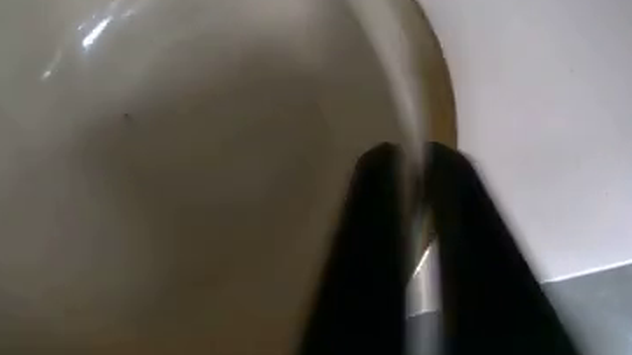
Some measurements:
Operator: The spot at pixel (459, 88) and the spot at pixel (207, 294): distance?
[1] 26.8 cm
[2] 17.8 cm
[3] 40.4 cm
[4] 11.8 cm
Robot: 4
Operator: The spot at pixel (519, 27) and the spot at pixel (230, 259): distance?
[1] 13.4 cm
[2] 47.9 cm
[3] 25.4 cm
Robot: 1
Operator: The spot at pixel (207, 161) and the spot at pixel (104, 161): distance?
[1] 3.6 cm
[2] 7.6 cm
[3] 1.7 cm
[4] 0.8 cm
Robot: 1
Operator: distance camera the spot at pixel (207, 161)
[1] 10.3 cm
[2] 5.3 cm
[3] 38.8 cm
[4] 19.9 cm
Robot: 4
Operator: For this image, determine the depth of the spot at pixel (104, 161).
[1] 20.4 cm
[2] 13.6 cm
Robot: 1
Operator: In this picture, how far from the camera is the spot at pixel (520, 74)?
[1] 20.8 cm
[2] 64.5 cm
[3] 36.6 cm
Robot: 1
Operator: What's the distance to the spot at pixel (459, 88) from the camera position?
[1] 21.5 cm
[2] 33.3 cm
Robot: 1
